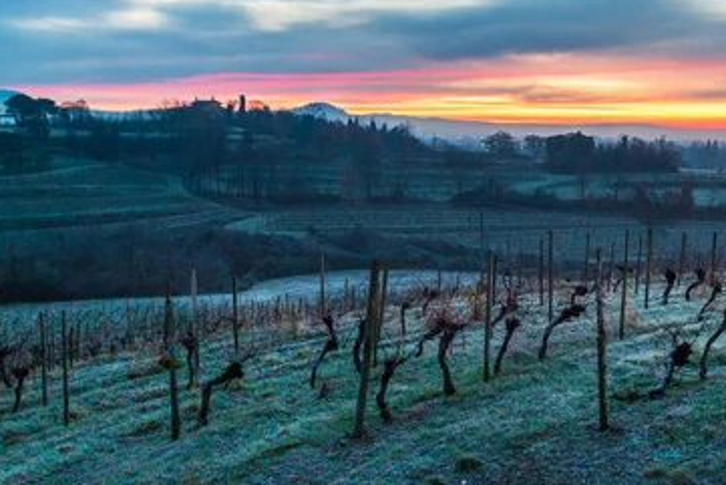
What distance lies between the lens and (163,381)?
1192 centimetres

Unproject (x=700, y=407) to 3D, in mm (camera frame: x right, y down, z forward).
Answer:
(3152, 1545, 7129)

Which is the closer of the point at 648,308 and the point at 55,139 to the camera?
the point at 648,308

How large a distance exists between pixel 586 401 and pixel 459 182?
178ft

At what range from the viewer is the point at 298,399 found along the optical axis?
9.65m

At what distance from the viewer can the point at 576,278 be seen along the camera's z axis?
24.5 m

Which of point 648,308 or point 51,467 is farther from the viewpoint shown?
point 648,308

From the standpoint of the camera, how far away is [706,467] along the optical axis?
19.8 feet

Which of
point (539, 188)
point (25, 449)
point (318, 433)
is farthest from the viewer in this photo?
point (539, 188)

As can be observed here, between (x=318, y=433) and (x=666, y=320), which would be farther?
(x=666, y=320)

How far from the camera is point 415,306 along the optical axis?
17799mm

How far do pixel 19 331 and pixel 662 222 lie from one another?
36203mm

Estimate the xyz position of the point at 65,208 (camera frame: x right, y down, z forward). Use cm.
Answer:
(-1755, -206, 4923)

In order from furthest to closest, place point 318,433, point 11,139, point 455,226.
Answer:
point 11,139 → point 455,226 → point 318,433

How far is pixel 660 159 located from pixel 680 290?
55.2m

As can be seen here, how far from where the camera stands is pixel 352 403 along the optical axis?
29.8 feet

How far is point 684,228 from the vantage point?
44.1 meters

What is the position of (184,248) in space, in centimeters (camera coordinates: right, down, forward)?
(-825, 27, 3797)

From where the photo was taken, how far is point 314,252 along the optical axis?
38.5m

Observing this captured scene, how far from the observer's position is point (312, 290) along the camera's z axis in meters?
31.2

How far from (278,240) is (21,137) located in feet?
136

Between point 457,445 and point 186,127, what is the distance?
248ft

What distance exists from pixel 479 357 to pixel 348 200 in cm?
4539
